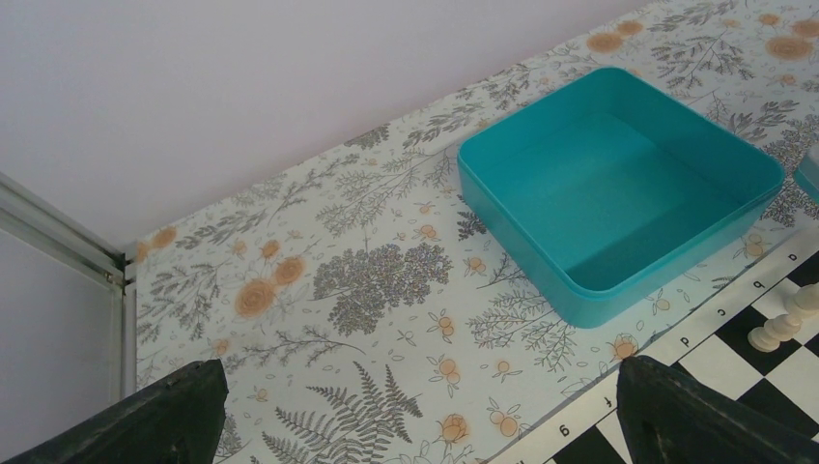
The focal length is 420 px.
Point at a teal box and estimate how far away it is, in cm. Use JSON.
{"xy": [615, 188], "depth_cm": 38.3}
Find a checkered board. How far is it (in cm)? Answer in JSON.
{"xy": [769, 381], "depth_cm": 27.5}
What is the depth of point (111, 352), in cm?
42.1
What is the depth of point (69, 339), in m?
0.390
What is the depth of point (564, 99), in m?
0.406
